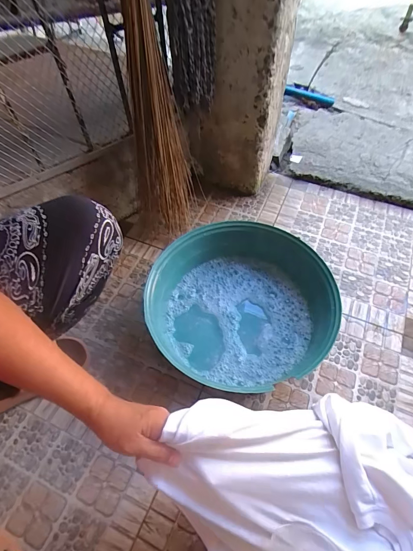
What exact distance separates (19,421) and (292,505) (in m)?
0.50

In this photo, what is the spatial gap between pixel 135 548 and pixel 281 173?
0.93 metres

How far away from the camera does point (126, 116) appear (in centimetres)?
68.4

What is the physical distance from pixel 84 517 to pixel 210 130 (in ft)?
2.71

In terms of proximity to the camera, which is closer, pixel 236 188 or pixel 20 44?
pixel 20 44

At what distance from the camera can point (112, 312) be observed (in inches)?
27.82

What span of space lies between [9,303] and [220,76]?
58.7 centimetres

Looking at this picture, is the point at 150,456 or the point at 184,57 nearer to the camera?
the point at 150,456

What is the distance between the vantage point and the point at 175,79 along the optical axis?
64.4 centimetres

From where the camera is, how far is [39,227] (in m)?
0.39

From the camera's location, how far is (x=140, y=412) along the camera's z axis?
0.35 m

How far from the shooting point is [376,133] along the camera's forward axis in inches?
39.80

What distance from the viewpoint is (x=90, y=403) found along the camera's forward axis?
353 mm

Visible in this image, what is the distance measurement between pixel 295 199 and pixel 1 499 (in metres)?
0.91

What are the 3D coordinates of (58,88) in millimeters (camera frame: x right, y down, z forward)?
(-266, -338, 567)

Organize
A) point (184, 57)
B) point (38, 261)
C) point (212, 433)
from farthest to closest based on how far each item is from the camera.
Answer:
point (184, 57)
point (38, 261)
point (212, 433)

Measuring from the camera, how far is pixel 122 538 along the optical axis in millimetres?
488

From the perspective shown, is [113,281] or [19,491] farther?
[113,281]

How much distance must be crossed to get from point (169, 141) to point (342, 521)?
0.69 meters

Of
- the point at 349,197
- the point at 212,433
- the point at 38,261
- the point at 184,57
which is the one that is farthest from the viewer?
the point at 349,197

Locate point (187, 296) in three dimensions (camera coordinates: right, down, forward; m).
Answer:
(-0.043, 0.046, 0.704)

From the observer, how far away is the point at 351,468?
1.234ft

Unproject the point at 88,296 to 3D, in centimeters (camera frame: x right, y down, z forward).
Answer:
(-16.4, 2.9, 43.8)
